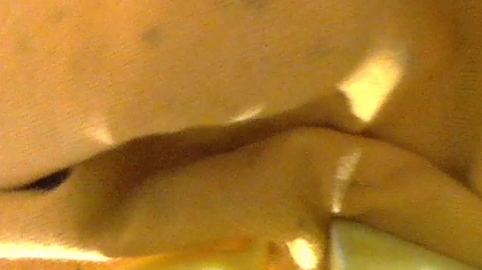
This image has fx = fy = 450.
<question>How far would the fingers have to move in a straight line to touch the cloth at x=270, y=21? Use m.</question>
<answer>About 0.049 meters.</answer>
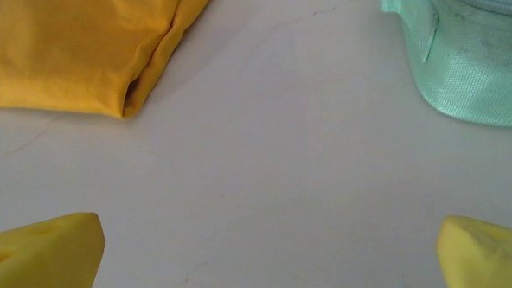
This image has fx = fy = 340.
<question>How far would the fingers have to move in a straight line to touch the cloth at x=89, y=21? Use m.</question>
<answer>About 0.285 meters.</answer>
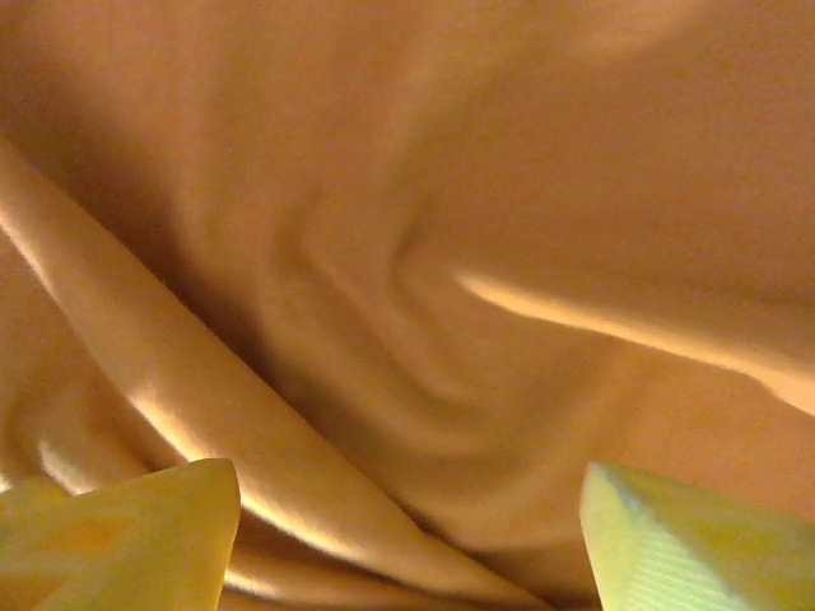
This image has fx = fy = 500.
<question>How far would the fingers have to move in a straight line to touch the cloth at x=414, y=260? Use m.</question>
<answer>About 0.051 meters.</answer>
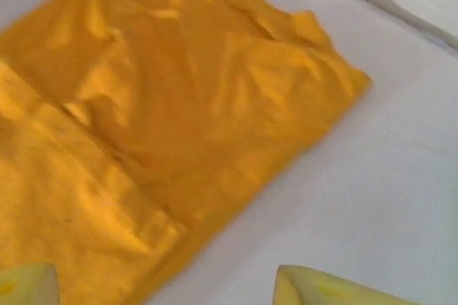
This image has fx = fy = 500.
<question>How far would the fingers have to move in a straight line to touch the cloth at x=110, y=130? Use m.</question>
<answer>About 0.280 meters.</answer>
